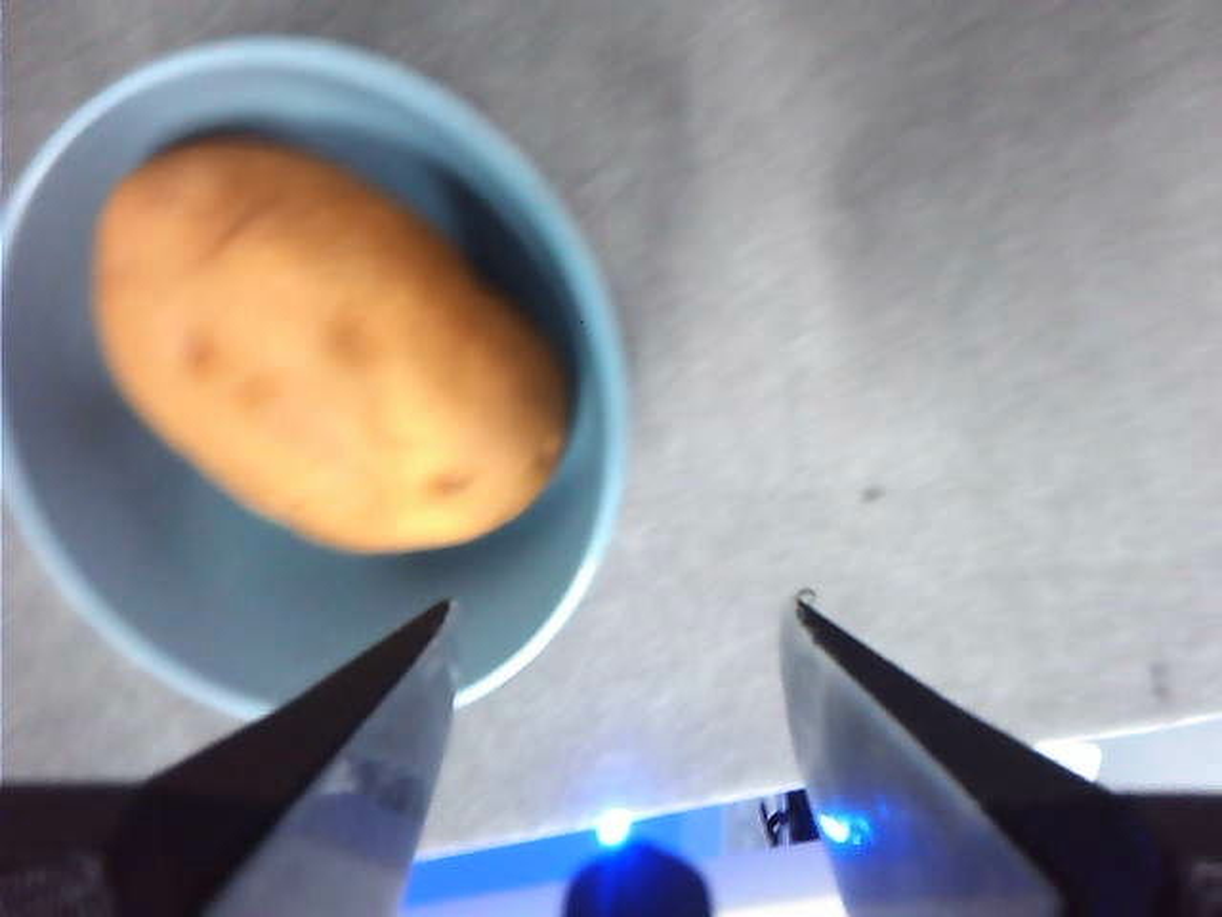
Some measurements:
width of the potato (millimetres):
63
